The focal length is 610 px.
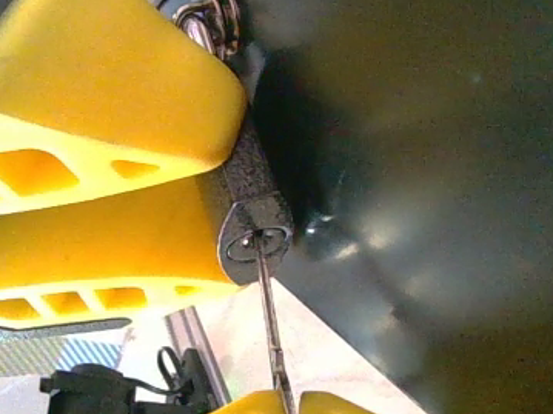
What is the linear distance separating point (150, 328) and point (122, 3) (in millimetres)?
688

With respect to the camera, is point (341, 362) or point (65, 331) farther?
point (341, 362)

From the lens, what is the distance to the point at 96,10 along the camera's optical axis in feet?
0.270

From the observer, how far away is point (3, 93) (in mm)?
72

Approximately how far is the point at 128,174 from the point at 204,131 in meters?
0.012

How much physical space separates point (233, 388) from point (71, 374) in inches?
5.22

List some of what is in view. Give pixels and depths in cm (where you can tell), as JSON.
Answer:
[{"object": "padlock", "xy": [253, 197], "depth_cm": 9.0}, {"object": "box", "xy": [536, 136]}, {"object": "key", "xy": [271, 320]}]

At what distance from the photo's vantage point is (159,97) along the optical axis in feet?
0.276

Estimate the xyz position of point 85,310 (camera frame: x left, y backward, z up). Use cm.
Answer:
(3.8, -12.1, -2.1)

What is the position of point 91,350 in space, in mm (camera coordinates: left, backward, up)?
(243, -800, -189)

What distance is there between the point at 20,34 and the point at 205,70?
2.6cm

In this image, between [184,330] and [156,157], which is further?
[184,330]

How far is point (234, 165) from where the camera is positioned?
0.092 metres

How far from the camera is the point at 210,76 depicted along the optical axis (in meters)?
0.090

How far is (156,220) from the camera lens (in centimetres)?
11.4

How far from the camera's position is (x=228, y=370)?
524mm

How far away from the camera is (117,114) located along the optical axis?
80 millimetres

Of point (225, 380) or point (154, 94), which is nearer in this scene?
point (154, 94)
